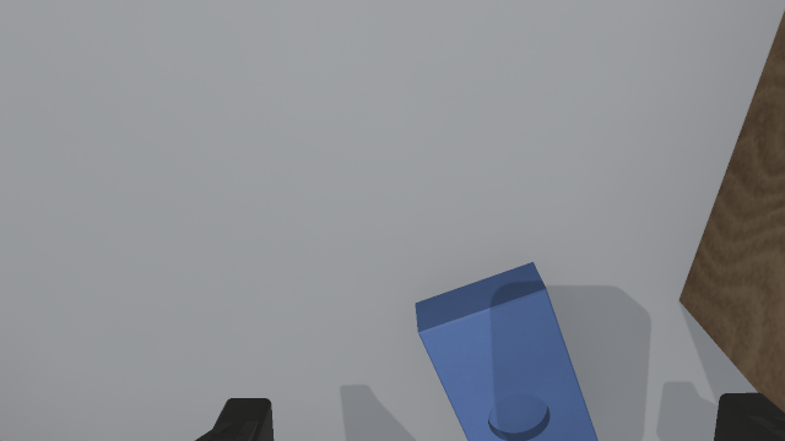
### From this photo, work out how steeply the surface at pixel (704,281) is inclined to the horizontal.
90 degrees

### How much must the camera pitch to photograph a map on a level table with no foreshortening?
24 degrees

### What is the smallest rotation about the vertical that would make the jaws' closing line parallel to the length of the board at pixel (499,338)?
69 degrees

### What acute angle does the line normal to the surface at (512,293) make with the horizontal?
1 degree

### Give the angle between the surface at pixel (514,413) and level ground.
0 degrees

